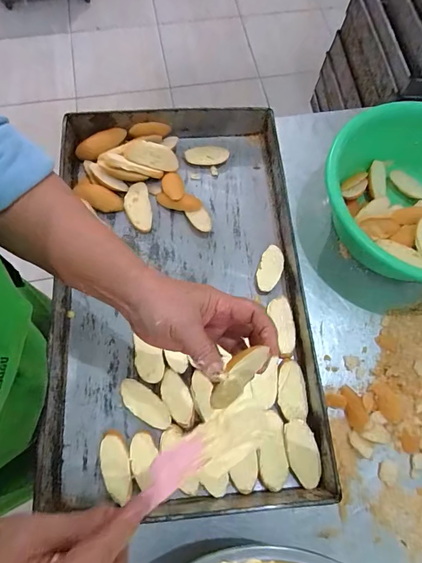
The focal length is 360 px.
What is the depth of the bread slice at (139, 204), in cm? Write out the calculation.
Endpoints: (135, 183), (145, 233)
Physical size: about 8.8 cm
Size in pixels = sqrt((145 - 135)^2 + (233 - 183)^2) = 51 px
Depth = focal length * physical size / size in pixels = 360 * 8.8 / 51 = 62.1 cm
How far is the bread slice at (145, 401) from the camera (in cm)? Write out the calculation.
Endpoints: (121, 382), (168, 427)
Physical size: about 9.1 cm
Size in pixels = sqrt((168 - 121)^2 + (427 - 382)^2) = 65 px
Depth = focal length * physical size / size in pixels = 360 * 9.1 / 65 = 50.4 cm
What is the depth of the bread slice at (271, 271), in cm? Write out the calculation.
Endpoints: (277, 246), (261, 292)
Physical size: about 7.9 cm
Size in pixels = sqrt((277 - 261)^2 + (292 - 246)^2) = 49 px
Depth = focal length * physical size / size in pixels = 360 * 7.9 / 49 = 58.0 cm
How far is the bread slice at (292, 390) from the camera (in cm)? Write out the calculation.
Endpoints: (292, 359), (292, 420)
Physical size: about 8.6 cm
Size in pixels = 420 - 359 = 61 px
Depth = focal length * physical size / size in pixels = 360 * 8.6 / 61 = 50.8 cm
